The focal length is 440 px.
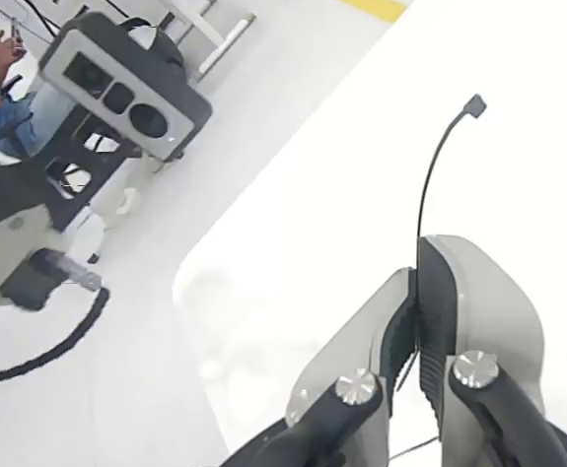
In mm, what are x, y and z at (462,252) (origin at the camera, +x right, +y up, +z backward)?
(45, -5, -104)

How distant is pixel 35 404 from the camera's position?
2204 millimetres

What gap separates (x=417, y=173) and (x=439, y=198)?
40 mm

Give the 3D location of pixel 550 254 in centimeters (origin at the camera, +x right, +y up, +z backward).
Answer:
(18.0, -1.4, -26.1)

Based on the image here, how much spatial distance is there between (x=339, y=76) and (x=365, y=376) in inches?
75.58

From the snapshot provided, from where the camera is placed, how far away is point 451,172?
0.357 m

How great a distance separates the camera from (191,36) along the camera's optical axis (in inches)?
126.54

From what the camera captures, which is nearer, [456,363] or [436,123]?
[456,363]

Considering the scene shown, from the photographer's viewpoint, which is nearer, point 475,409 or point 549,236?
point 475,409

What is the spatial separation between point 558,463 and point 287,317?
0.359m

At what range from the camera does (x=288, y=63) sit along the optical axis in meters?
2.215

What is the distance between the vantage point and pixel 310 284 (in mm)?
412

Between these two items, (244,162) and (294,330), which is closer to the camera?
(294,330)

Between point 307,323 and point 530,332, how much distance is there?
31.2 cm

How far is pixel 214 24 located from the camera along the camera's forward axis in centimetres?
311.1

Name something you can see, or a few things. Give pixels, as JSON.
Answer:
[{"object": "zip tie", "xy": [475, 107]}]

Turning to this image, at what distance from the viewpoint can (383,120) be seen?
45.3 cm

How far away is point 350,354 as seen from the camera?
95mm
